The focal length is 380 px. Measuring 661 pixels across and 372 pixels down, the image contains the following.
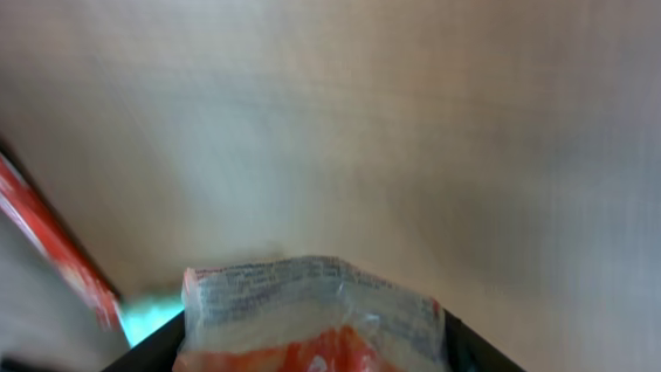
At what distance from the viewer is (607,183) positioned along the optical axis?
13.5cm

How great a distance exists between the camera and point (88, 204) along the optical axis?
0.214m

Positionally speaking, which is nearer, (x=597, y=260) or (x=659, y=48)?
(x=659, y=48)

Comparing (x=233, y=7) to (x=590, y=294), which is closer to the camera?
(x=233, y=7)

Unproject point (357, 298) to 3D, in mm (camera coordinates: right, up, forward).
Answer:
(6, -25, 83)

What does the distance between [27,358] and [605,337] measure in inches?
19.70

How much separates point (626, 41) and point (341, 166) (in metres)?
0.099

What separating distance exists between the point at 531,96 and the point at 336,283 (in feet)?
0.300

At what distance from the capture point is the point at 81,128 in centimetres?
18.2

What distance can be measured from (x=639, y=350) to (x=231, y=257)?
19.9cm

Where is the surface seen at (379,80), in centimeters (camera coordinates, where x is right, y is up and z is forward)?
(1.7, 3.7, 13.4)

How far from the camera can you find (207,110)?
0.159 metres

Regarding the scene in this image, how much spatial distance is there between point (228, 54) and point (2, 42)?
0.113 m

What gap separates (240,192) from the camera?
179mm

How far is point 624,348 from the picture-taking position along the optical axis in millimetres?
175

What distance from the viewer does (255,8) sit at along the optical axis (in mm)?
131

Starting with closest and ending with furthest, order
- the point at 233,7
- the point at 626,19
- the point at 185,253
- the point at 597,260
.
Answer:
the point at 626,19
the point at 233,7
the point at 597,260
the point at 185,253

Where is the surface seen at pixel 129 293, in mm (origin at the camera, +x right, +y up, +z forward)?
(-140, -74, 257)

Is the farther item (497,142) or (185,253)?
(185,253)

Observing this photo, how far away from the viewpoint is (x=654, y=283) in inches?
6.01

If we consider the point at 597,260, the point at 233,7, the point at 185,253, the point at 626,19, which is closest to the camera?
the point at 626,19

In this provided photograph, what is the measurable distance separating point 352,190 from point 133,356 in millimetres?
111

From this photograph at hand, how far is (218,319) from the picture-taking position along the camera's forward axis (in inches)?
2.96
